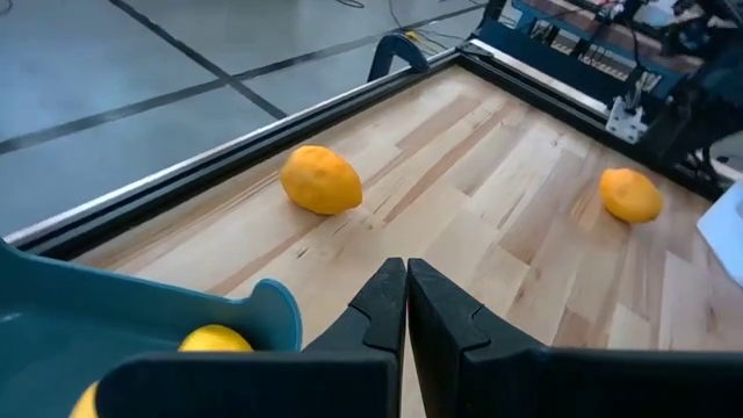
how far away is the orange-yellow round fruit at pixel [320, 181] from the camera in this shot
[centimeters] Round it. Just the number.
32
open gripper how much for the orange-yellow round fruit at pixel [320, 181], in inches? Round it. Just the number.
3
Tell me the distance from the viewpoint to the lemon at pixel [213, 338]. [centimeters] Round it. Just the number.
21
